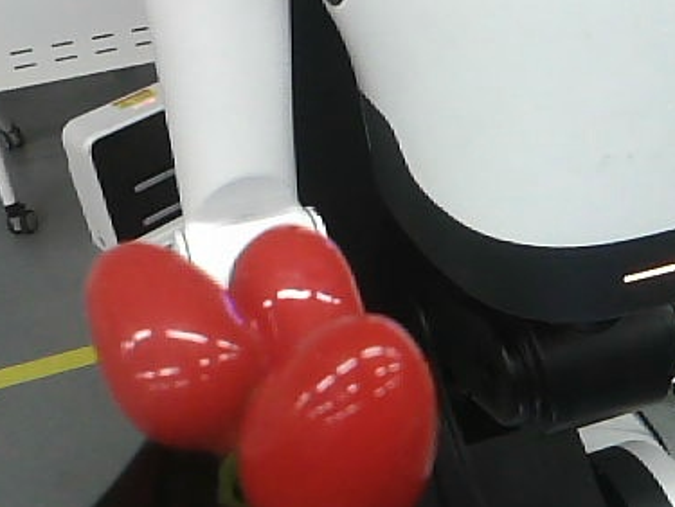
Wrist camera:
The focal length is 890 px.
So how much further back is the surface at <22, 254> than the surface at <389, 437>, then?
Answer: 81.0 inches
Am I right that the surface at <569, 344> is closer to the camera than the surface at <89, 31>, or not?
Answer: yes
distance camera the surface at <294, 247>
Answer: 4.3 inches
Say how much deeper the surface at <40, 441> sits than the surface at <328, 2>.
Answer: 43.4 inches
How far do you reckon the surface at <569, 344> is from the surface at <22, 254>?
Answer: 69.4 inches
